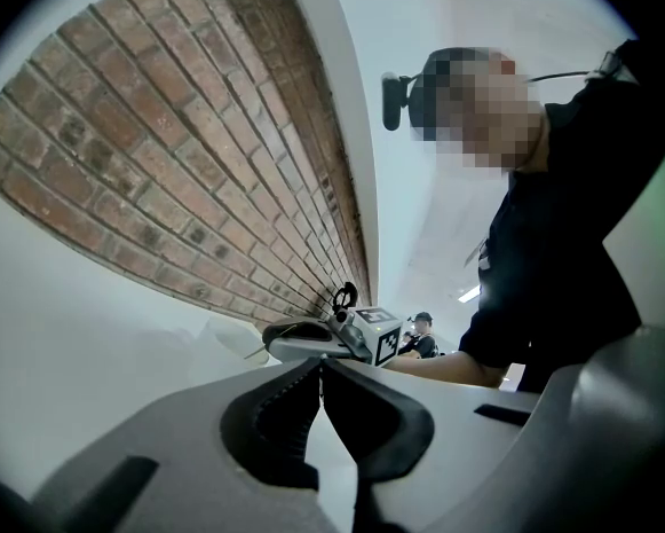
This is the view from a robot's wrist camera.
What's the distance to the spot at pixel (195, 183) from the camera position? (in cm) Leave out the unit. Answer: 27.2
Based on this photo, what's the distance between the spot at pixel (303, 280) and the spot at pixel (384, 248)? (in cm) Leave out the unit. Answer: 63.9
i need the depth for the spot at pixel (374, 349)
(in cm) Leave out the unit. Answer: 20.5
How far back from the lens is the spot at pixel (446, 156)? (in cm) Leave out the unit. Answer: 173.5
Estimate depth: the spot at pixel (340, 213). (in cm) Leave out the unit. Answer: 78.9
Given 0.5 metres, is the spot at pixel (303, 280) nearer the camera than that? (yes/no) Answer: no
